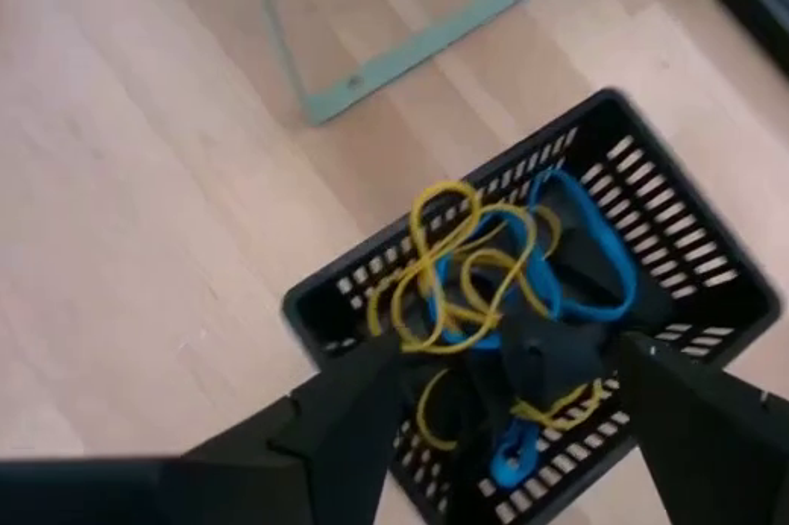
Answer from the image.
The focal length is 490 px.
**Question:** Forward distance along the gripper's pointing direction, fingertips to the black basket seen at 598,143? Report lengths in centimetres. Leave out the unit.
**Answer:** 12.5

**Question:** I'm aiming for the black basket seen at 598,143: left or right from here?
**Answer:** right

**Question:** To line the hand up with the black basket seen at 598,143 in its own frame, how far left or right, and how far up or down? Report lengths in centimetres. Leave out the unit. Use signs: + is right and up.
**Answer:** 4.5, 3.2

